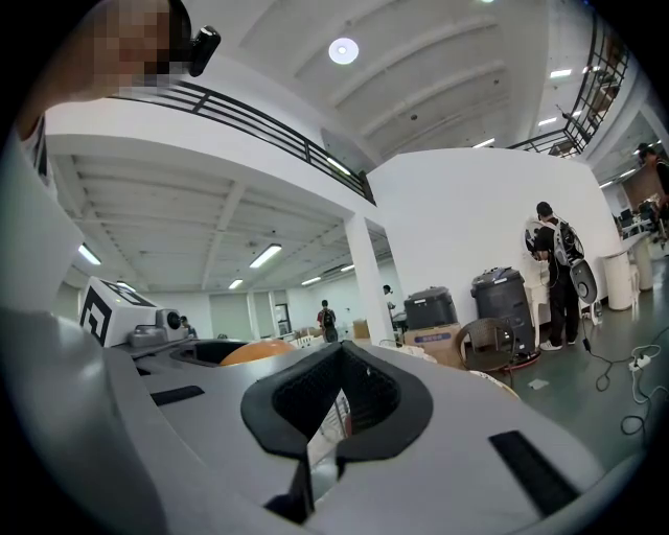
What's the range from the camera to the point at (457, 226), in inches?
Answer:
78.3in
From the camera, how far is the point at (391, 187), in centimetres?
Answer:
270.9cm
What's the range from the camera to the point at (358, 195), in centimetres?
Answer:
234.9cm
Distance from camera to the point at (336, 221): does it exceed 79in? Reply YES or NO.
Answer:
YES
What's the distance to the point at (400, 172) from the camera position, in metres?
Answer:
2.575m
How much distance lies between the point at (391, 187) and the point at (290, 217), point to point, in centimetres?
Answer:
192.2cm
